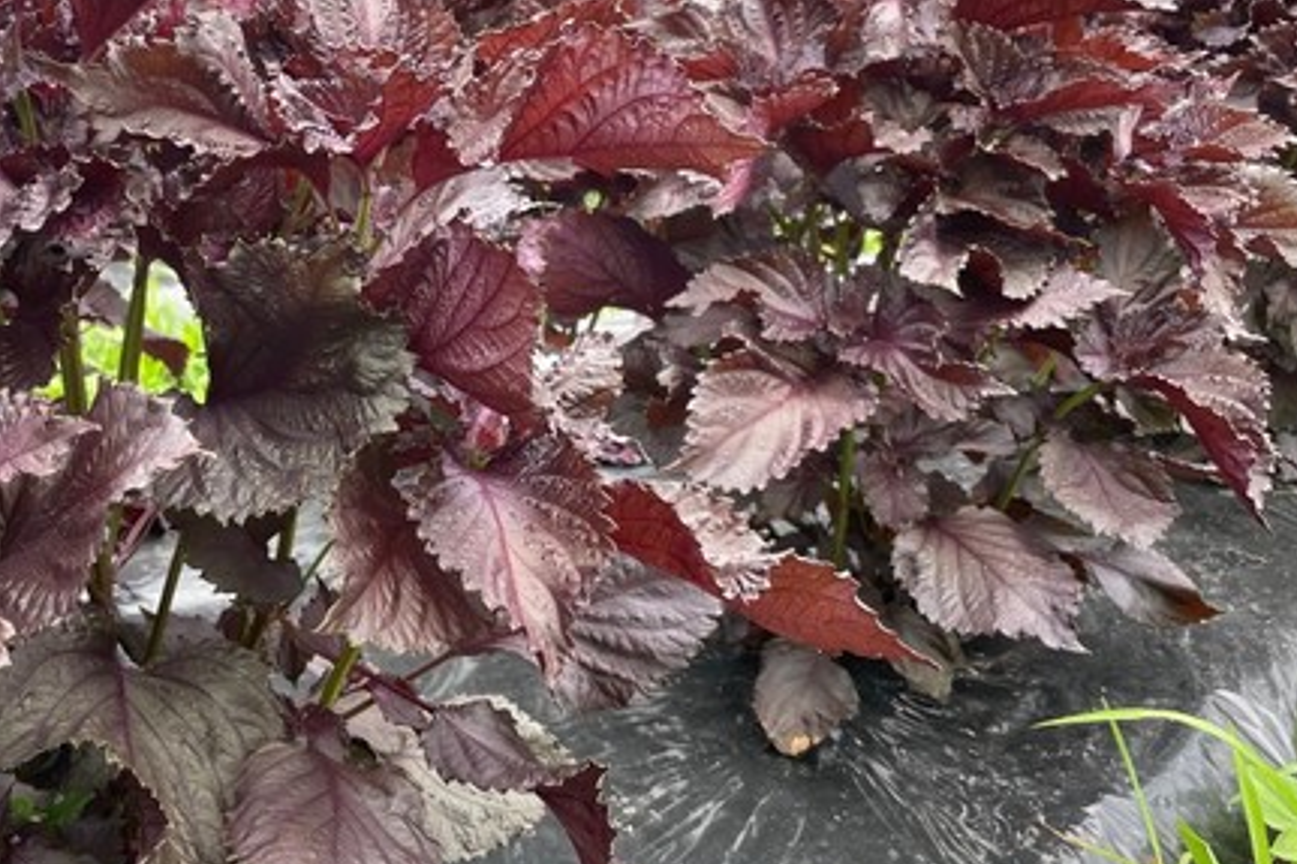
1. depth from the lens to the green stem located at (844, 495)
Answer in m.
1.25 metres.
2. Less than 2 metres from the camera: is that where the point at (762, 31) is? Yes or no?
Yes.
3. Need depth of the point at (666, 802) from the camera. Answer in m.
1.24 metres.
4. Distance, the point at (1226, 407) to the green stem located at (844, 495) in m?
0.25 metres.
